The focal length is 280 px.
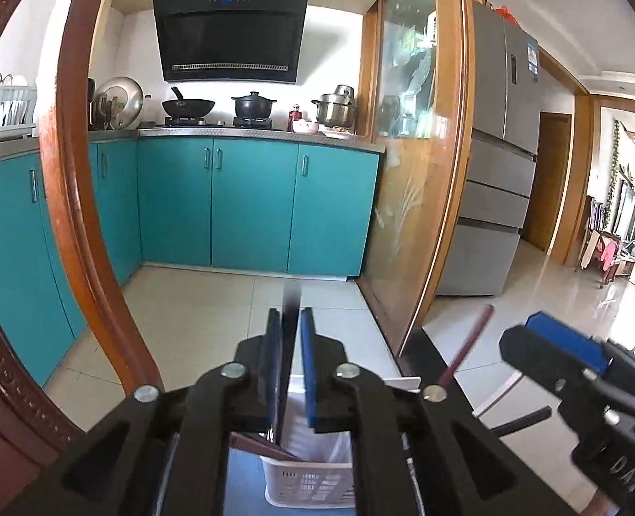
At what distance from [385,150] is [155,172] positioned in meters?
1.21

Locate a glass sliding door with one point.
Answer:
[414,158]

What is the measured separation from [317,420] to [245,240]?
1.45 metres

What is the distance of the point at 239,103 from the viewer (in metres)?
1.37

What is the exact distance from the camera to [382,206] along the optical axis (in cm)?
141.1

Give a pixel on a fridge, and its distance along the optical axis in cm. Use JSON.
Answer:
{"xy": [497, 158], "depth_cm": 128.9}

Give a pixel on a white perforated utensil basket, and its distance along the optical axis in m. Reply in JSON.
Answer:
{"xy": [309, 479], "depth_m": 0.172}

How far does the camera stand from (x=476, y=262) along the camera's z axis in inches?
60.28

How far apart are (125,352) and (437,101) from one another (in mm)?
1131

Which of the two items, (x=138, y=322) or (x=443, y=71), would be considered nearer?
(x=443, y=71)

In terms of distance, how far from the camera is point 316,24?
143.2 centimetres

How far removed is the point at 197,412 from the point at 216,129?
138.7 cm

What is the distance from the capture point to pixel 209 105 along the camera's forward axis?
1.34m

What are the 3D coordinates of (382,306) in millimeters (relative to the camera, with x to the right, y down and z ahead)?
(313, 233, 1314)

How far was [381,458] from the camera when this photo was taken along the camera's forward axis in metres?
0.05

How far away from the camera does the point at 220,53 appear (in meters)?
1.30

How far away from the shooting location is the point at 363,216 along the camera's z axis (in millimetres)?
1495

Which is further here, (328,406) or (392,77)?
(392,77)

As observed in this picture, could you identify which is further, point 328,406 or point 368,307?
point 368,307

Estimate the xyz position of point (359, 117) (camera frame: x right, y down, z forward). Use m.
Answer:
(0.292, -0.907, 1.664)
